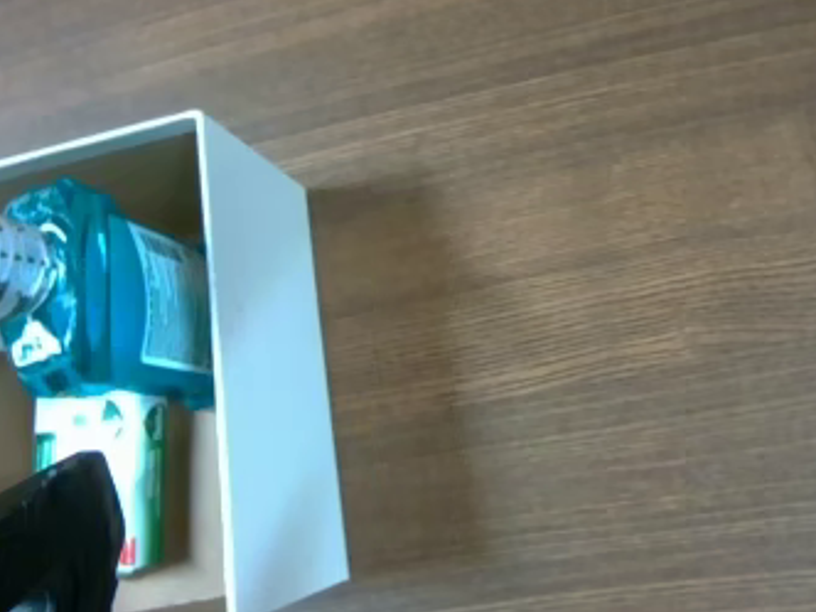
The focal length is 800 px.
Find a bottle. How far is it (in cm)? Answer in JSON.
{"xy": [82, 281], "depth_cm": 26.3}
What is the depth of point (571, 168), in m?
0.388
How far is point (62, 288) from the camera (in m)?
0.257
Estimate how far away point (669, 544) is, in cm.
33.2
